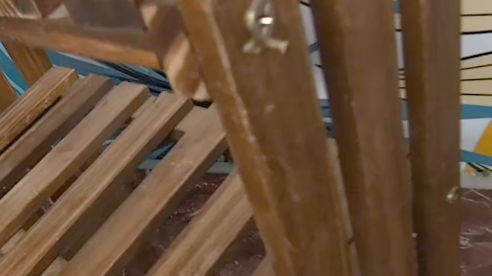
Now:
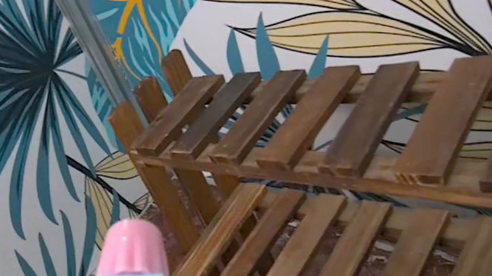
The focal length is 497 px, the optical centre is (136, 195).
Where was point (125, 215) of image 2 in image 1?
out of view
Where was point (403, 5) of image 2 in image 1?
out of view
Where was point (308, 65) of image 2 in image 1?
out of view
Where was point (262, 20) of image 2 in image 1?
out of view
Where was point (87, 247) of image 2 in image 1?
out of view
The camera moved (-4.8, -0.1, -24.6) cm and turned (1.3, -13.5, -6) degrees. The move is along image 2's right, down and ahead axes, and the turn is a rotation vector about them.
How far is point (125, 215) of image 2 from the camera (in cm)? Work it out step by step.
Match in image 1: out of view, so can't triangulate
Depth ≈ 91.0 cm
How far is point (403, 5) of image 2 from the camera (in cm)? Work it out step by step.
Match in image 1: out of view, so can't triangulate
Depth ≈ 46.8 cm
